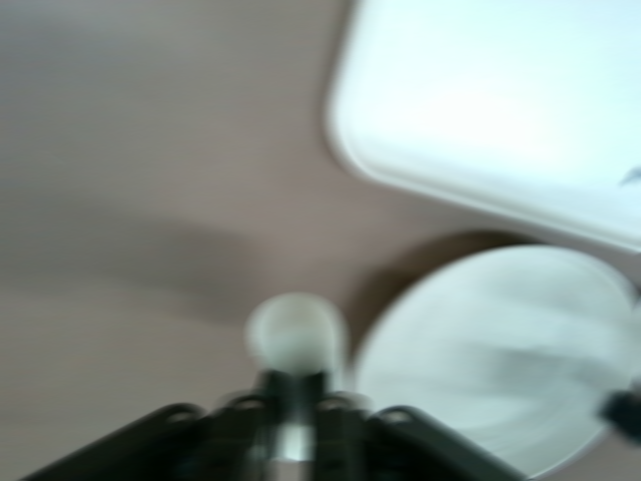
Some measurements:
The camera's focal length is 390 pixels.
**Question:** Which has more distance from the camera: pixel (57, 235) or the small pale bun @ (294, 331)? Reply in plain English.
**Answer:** It would be pixel (57, 235).

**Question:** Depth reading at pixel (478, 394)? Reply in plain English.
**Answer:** It's 28.9 cm away.

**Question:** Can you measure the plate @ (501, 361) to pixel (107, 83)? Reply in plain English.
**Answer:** Looks like 30.3 cm.

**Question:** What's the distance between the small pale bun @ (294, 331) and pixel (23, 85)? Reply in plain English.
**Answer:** approx 18.6 cm

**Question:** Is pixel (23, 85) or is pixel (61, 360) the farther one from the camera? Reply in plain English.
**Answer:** Pixel (61, 360), I'd say.

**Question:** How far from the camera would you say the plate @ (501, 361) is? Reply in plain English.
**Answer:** Looks like 28.0 cm.

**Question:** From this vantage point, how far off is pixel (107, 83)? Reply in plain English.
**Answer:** About 19.6 cm.

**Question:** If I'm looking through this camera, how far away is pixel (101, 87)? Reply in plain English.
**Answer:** Roughly 19.6 cm.

